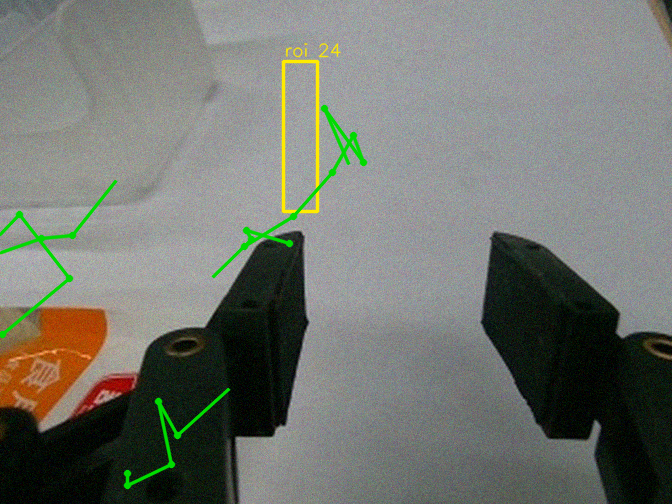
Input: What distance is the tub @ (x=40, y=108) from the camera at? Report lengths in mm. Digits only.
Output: 281
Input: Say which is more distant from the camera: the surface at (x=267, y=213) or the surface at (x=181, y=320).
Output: surface at (x=267, y=213)
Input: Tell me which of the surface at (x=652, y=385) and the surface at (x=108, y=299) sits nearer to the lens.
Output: surface at (x=652, y=385)
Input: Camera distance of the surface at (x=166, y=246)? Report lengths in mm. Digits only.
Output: 225
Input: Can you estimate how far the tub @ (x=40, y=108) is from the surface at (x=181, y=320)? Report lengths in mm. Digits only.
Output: 183
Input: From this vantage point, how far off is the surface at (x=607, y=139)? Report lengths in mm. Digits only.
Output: 198
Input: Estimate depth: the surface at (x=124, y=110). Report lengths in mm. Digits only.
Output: 226
